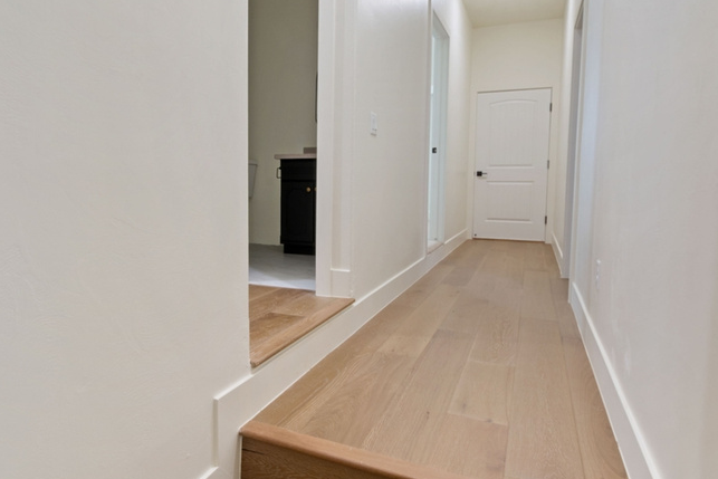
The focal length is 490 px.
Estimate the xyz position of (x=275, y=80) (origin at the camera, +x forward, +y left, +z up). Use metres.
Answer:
(4.05, 0.73, 1.35)

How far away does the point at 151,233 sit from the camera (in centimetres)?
101

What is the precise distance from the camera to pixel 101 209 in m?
0.87

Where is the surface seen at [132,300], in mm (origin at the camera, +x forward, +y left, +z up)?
(962, 474, -128)

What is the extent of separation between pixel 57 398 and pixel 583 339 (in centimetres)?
233

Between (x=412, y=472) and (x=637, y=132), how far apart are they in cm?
119

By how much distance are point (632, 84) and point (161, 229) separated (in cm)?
153

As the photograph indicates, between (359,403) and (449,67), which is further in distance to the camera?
(449,67)

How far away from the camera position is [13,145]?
2.25 feet

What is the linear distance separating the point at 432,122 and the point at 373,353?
3170mm

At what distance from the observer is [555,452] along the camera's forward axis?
1.51 meters

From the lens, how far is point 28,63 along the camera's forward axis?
701 mm

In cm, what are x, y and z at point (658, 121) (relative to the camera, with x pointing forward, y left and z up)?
(136, -73, 30)

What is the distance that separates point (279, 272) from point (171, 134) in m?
1.97

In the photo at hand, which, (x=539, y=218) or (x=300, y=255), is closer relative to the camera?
(x=300, y=255)

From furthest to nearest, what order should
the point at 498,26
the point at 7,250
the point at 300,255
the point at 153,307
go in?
1. the point at 498,26
2. the point at 300,255
3. the point at 153,307
4. the point at 7,250

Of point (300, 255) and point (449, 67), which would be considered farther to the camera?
point (449, 67)

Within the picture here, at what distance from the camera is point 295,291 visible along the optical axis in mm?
2459

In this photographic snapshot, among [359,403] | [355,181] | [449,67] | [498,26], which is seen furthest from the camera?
[498,26]

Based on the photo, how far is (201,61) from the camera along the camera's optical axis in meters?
1.16

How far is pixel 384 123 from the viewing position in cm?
280

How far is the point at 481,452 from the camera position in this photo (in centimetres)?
146

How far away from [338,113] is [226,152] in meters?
1.06
